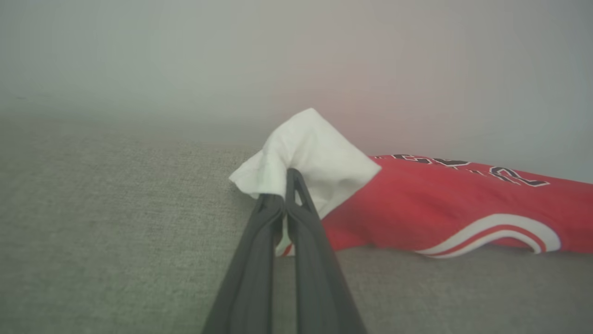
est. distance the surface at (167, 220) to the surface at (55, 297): 62 millimetres
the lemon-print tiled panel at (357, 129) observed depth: Lemon-print tiled panel not found
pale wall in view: YES
